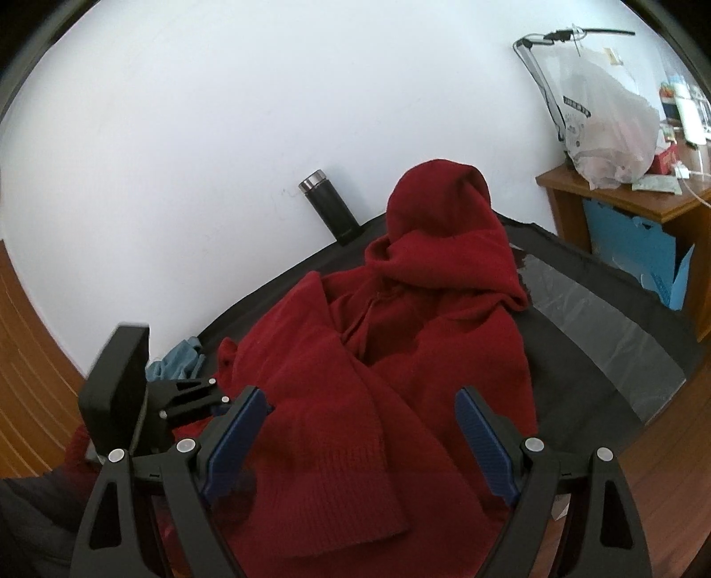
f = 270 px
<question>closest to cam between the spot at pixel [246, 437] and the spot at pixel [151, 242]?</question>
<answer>The spot at pixel [246, 437].</answer>
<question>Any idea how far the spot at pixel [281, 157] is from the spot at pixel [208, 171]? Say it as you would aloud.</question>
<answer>Twenty centimetres.</answer>
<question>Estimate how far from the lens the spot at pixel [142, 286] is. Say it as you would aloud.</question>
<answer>Seventy centimetres.</answer>
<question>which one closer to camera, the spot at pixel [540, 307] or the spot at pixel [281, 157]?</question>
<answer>The spot at pixel [540, 307].</answer>
